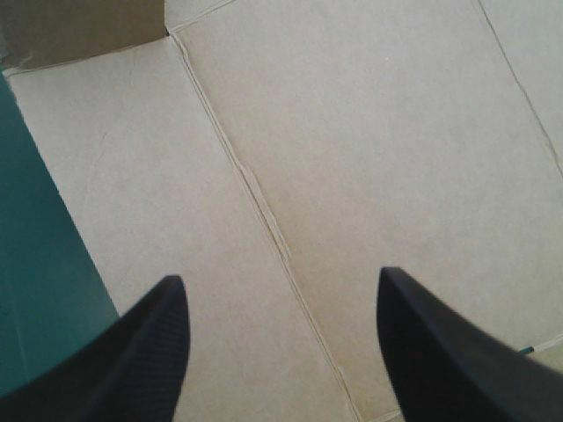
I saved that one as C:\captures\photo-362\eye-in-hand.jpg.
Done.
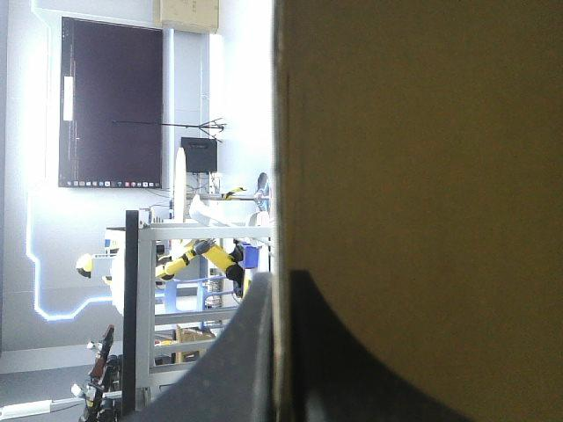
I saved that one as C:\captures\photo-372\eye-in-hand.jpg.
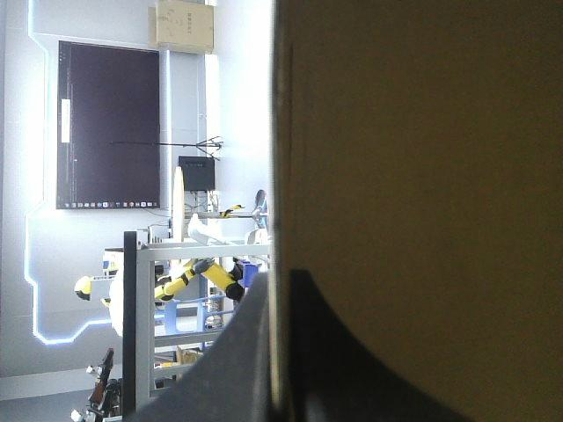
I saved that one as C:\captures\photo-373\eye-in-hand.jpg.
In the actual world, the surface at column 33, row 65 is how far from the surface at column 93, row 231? 2095mm
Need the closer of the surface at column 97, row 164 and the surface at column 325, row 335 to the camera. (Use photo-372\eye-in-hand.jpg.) the surface at column 325, row 335
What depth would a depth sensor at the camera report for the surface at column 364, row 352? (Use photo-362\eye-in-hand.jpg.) 277mm
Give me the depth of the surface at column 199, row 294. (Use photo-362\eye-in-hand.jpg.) 285mm
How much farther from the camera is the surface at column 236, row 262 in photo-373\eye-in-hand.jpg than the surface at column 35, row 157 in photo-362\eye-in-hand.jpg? 3321mm
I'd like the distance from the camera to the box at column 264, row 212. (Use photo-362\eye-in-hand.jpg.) 281mm
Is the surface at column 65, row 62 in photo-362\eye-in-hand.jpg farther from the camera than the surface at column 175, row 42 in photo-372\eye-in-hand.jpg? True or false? false
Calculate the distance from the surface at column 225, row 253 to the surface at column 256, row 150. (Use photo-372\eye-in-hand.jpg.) 1053mm
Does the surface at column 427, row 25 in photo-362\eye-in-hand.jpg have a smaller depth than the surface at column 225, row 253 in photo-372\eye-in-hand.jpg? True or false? true
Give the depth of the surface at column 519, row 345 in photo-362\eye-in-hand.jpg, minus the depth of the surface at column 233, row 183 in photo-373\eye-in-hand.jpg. -4569mm
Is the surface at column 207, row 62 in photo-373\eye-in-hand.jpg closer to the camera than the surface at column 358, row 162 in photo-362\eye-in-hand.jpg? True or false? false
